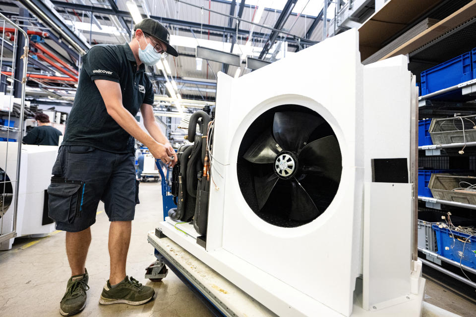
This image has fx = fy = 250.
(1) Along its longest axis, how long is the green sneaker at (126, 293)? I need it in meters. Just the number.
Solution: 0.28
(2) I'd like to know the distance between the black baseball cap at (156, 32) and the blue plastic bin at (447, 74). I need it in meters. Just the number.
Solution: 2.00
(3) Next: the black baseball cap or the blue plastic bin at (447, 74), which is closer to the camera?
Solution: black baseball cap
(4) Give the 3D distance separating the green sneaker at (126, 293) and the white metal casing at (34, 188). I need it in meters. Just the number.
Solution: 1.46
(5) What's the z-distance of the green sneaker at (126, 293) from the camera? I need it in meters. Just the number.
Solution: 1.31
